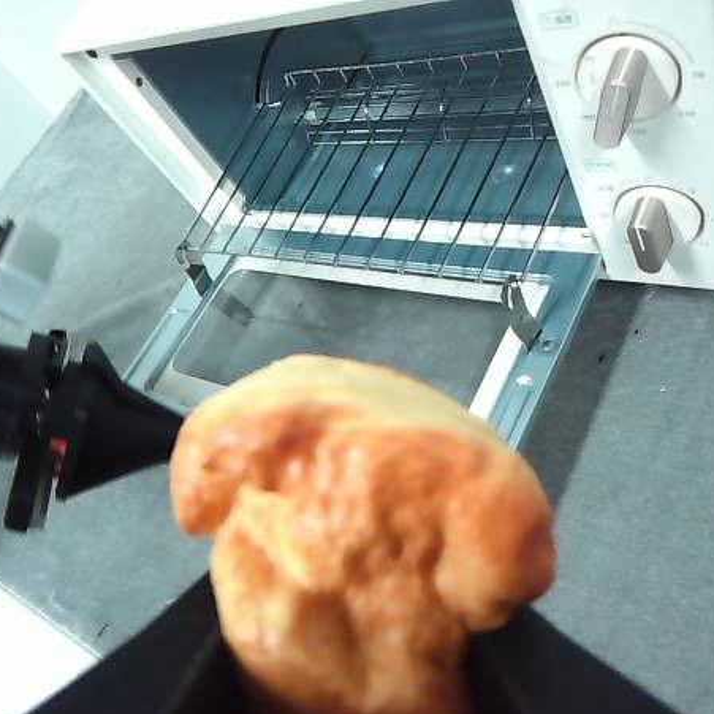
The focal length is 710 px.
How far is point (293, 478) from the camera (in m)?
0.082
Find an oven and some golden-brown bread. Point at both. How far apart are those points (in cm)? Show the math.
Oven: pixel (711, 143), depth ≈ 26.9 cm
Golden-brown bread: pixel (357, 556), depth ≈ 7.8 cm
Gap across the image ≈ 17.4 cm
Depth gap = 26.9 - 7.8 = 19.1 cm
Straight-line distance = √(gap across the image² + depth gap²) = √(17.4² + 19.1²) = 25.8 cm
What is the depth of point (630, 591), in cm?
31.2
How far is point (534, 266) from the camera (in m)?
0.385
